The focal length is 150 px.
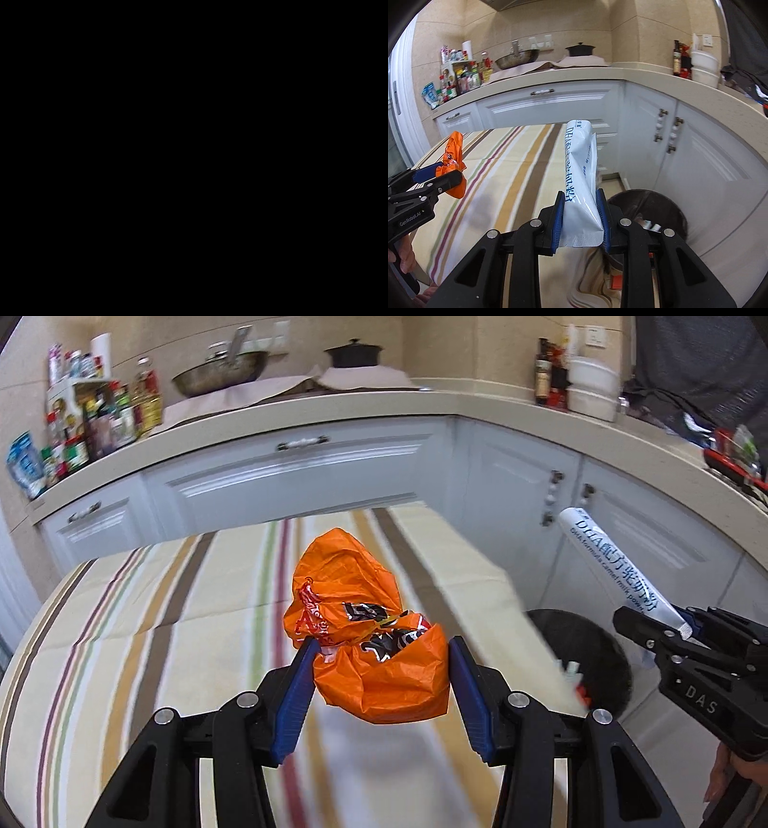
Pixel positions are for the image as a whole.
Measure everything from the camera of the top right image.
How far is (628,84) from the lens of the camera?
62.1 cm

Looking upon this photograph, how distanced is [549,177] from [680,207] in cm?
40.0

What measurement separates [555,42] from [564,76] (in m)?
0.65

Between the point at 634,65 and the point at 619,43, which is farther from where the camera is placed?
the point at 619,43

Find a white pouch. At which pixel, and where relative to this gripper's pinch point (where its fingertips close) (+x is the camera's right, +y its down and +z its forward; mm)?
(581,166), offset (0, -31, -12)

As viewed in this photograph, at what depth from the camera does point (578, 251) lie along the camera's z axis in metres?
0.17

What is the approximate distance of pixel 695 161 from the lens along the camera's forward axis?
293 millimetres

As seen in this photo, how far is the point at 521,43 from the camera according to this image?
836 millimetres

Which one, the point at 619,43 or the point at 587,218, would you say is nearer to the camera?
the point at 587,218

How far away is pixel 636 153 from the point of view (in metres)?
0.68

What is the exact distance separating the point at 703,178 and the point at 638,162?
1.301 feet

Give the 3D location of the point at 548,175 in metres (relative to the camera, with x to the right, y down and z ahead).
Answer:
(-0.059, 0.029, 0.268)

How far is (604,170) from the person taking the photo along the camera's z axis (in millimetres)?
999

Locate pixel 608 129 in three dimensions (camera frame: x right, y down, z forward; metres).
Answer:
(0.164, -0.173, 0.813)

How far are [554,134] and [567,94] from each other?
0.36 meters

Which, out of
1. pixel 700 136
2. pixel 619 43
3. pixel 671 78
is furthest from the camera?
pixel 619 43

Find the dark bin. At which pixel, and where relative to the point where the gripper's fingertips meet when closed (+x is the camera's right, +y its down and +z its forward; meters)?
(656,209), offset (0.253, 0.128, 0.286)

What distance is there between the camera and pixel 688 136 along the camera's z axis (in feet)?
1.02

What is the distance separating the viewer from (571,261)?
14.4 centimetres
